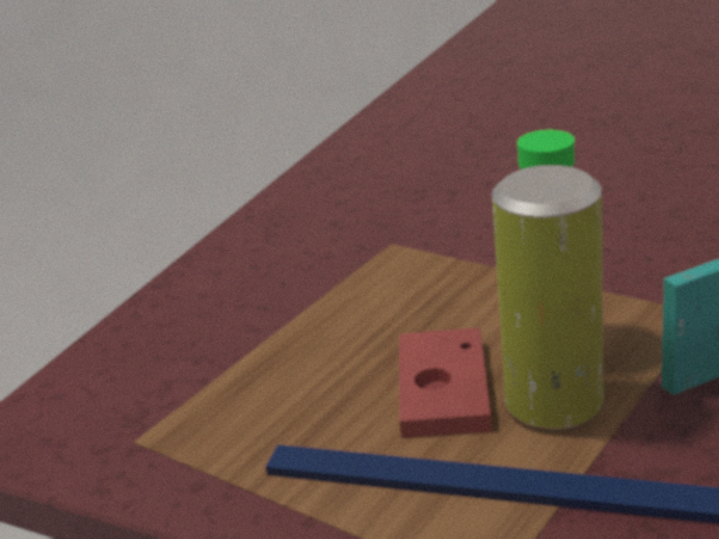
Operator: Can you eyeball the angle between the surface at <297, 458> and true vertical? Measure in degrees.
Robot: 90°
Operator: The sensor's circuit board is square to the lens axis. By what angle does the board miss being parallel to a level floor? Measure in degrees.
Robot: 62°
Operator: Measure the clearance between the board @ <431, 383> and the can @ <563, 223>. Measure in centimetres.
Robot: 1 cm
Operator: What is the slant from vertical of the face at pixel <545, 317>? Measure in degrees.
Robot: 0°
